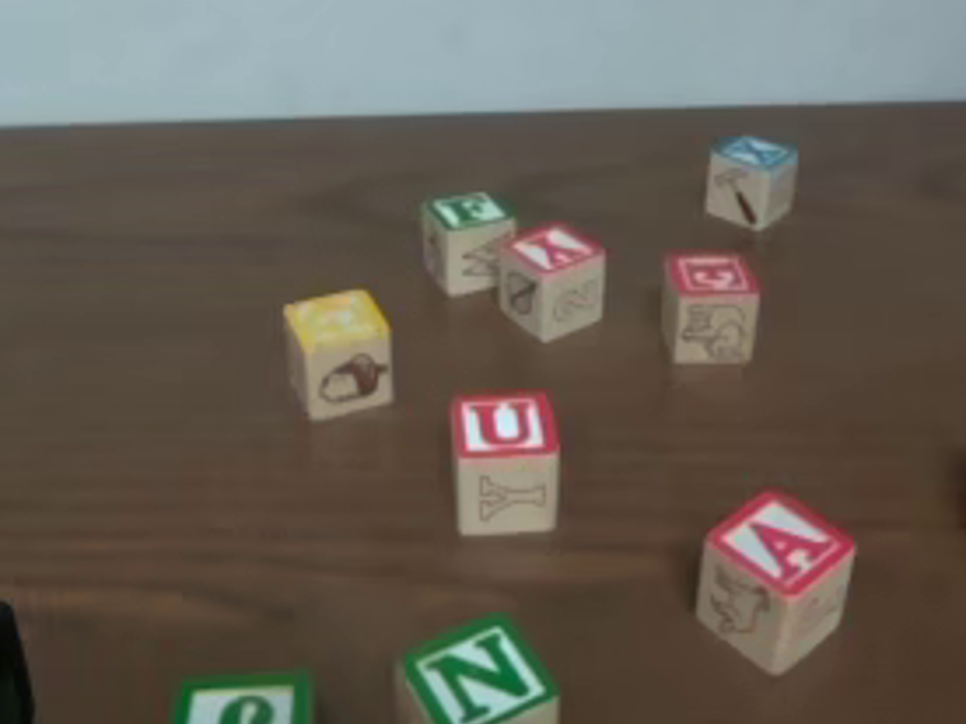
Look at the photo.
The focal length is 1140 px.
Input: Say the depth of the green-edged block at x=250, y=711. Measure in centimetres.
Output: 25.6 cm
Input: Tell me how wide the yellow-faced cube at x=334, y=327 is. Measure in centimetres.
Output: 3.6 cm
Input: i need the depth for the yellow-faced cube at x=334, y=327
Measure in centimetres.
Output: 39.1 cm
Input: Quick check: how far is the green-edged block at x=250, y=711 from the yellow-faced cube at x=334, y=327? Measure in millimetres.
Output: 156 mm
